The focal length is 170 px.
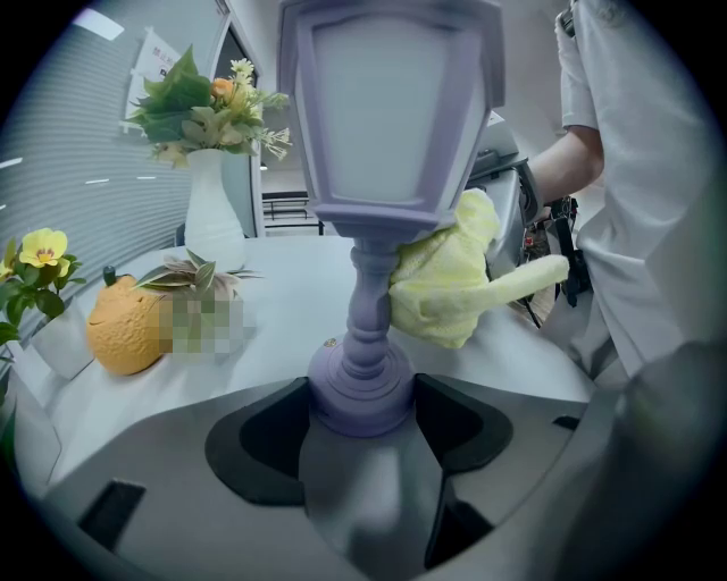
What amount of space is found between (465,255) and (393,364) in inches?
2.74

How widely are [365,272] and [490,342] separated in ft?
0.581

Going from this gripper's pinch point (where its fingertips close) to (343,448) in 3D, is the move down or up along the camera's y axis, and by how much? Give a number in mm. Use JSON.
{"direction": "down", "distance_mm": 34}

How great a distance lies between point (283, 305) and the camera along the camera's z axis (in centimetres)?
19.1

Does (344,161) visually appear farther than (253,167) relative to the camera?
No

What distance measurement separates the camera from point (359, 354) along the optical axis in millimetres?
78

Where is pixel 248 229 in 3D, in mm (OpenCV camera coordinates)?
(-1274, -690, 1628)

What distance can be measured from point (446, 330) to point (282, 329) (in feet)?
0.479

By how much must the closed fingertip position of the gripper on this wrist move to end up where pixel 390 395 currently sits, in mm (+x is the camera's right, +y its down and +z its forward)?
(8, 7, -20)

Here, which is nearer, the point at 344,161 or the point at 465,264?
the point at 344,161

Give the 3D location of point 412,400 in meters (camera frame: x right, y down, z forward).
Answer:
(0.030, 0.066, 0.091)

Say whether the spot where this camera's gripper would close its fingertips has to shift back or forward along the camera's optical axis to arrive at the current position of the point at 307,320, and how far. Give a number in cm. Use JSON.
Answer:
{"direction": "forward", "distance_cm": 6.2}

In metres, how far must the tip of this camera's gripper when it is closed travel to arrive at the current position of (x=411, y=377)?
0.027

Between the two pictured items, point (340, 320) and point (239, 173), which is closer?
point (340, 320)

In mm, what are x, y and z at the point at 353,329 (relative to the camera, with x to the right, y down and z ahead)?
(-4, 17, 76)

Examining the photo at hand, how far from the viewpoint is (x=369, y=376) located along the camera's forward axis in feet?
0.275

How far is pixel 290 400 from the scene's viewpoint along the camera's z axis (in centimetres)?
6.6

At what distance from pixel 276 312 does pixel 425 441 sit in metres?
0.180

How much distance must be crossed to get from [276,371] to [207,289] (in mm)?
76

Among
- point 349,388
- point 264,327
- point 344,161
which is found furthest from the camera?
point 264,327

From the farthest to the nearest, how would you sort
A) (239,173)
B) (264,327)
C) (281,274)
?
(239,173) > (281,274) > (264,327)

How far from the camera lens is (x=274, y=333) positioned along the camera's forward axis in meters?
0.151

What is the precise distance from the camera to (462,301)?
64 mm

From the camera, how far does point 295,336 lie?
15.0cm

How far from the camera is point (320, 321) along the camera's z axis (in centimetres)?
17.2

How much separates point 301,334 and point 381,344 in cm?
10.2

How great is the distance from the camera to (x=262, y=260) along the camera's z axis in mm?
320
